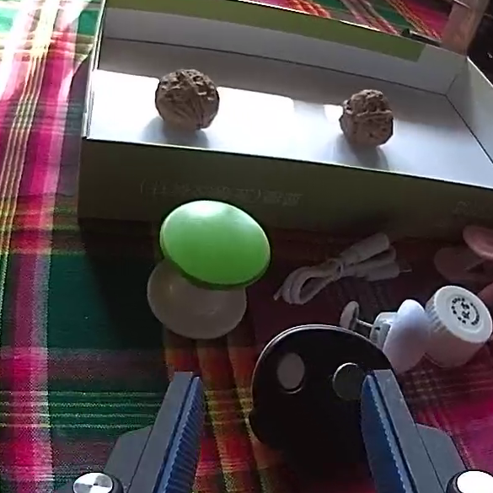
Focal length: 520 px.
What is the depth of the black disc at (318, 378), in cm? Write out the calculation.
True size: about 4.1 cm
Endpoints: (296, 462), (333, 326)
Size in the image = sqrt((333 - 296)^2 + (462 - 326)^2) = 141 px
Distance = focal length * true size / size in the image = 520 * 4.1 / 141 = 15.1 cm
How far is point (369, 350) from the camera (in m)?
0.153
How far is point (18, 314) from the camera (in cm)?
14.7
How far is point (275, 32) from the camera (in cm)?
28.7
